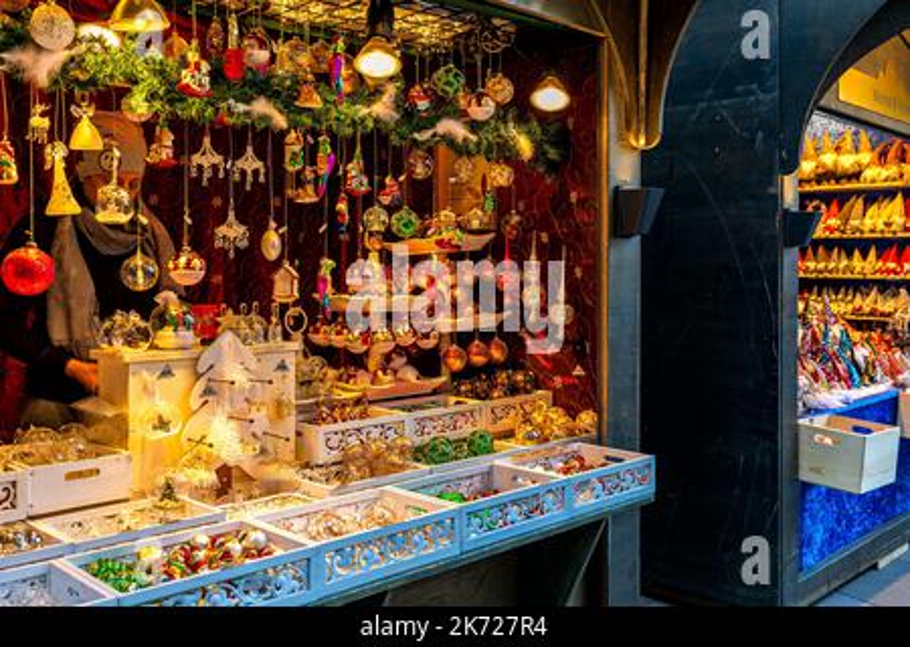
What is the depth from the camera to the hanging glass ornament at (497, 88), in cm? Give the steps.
Opposite edges: (499, 72), (499, 105)
True size across the view ≈ 12.7 cm
Size in the image = 105 - 72 = 33 px
Focal length ≈ 960 px
Depth = focal length * true size / size in the image = 960 * 12.7 / 33 = 369.5 cm
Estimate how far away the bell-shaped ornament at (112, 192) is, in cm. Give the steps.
Opposite edges: (114, 145), (114, 225)
True size across the view ≈ 23.5 cm
Size in the image = 225 - 145 = 80 px
Depth = focal length * true size / size in the image = 960 * 23.5 / 80 = 282.0 cm
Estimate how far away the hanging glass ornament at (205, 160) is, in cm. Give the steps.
Opposite edges: (207, 129), (207, 184)
True size across the view ≈ 18.3 cm
Size in the image = 184 - 129 = 55 px
Depth = focal length * true size / size in the image = 960 * 18.3 / 55 = 319.4 cm
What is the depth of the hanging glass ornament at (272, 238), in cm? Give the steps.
Opposite edges: (271, 219), (271, 262)
True size across the view ≈ 15.2 cm
Size in the image = 262 - 219 = 43 px
Depth = focal length * true size / size in the image = 960 * 15.2 / 43 = 339.3 cm
